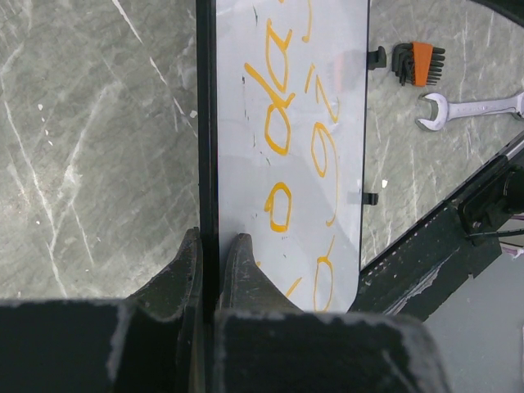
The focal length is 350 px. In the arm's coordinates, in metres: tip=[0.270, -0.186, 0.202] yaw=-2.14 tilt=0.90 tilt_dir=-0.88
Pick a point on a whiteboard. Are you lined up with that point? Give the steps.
Whiteboard: at (292, 42)
Spot straight below the gripper: (156, 206)
Gap right in the picture: about 0.047 m
Gap up in the picture: about 0.098 m
Picture right, in the arm's axes = (cos(yaw), sin(yaw)) = (cos(-2.14), sin(-2.14)) = (-0.539, -0.842)
Picture up, in the arm's axes = (-sin(yaw), cos(yaw)) = (0.842, -0.539)
Move = gap right * picture right + gap up * picture up = 0.047 * (-0.539, -0.842) + 0.098 * (0.842, -0.539) = (0.057, -0.092) m
Goal = tip + move = (0.270, -0.186) + (0.057, -0.092) = (0.327, -0.278) m
Distance to move = sqrt(0.057^2 + (-0.092)^2) = 0.108 m
Lined up (within 0.02 m)? 0.108 >= 0.02, so no
